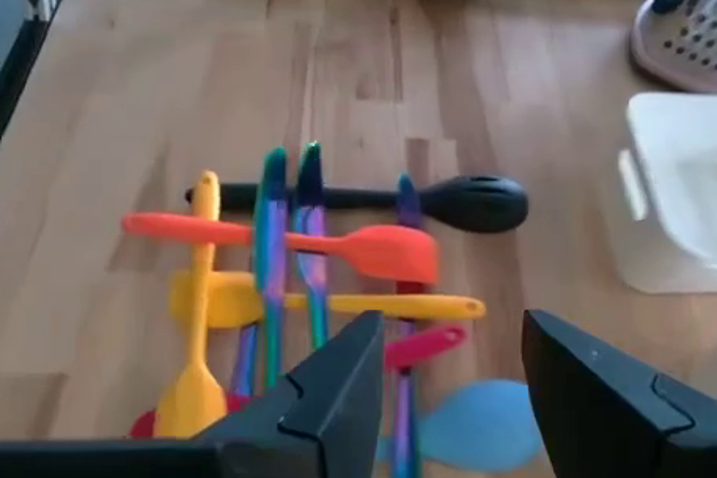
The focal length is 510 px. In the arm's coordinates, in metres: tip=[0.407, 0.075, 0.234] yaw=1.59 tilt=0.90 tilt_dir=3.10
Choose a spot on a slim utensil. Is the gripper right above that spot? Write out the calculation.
Slim utensil: pixel (310, 214)
Going straight down, the gripper lands at: (401, 465)
Error right in the picture ≈ -0.067 m
Error up in the picture ≈ 0.156 m
Picture right, in the arm's axes = (cos(yaw), sin(yaw)) = (cos(1.59), sin(1.59)) = (-0.019, 1.000)
Picture up, in the arm's axes = (-sin(yaw), cos(yaw)) = (-1.000, -0.019)
Move = error right × picture right + error up × picture up = -0.067 × (-0.019, 1.000) + 0.156 × (-1.000, -0.019) = (-0.155, -0.070) m
Goal = tip + move = (0.407, 0.075) + (-0.155, -0.070) = (0.252, 0.005) m
Length of the move = √((-0.155)² + (-0.070)²) = 0.170 m
Lined up (within 0.02 m)? 0.170 ≥ 0.02, so no
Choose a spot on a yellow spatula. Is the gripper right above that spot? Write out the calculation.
Yellow spatula: pixel (191, 406)
Going straight down, the gripper lands at: (401, 465)
Error right in the picture ≈ -0.122 m
Error up in the picture ≈ 0.026 m
Picture right, in the arm's axes = (cos(yaw), sin(yaw)) = (cos(1.59), sin(1.59)) = (-0.019, 1.000)
Picture up, in the arm's axes = (-sin(yaw), cos(yaw)) = (-1.000, -0.019)
Move = error right × picture right + error up × picture up = -0.122 × (-0.019, 1.000) + 0.026 × (-1.000, -0.019) = (-0.024, -0.122) m
Goal = tip + move = (0.407, 0.075) + (-0.024, -0.122) = (0.383, -0.047) m
Length of the move = √((-0.024)² + (-0.122)²) = 0.124 m
Lined up (within 0.02 m)? 0.124 ≥ 0.02, so no
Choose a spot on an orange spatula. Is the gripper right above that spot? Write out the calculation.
Orange spatula: pixel (390, 250)
Going straight down, the gripper lands at: (401, 465)
Error right in the picture ≈ -0.010 m
Error up in the picture ≈ 0.131 m
Picture right, in the arm's axes = (cos(yaw), sin(yaw)) = (cos(1.59), sin(1.59)) = (-0.019, 1.000)
Picture up, in the arm's axes = (-sin(yaw), cos(yaw)) = (-1.000, -0.019)
Move = error right × picture right + error up × picture up = -0.010 × (-0.019, 1.000) + 0.131 × (-1.000, -0.019) = (-0.131, -0.012) m
Goal = tip + move = (0.407, 0.075) + (-0.131, -0.012) = (0.276, 0.063) m
Length of the move = √((-0.131)² + (-0.012)²) = 0.132 m
Lined up (within 0.02 m)? 0.132 ≥ 0.02, so no
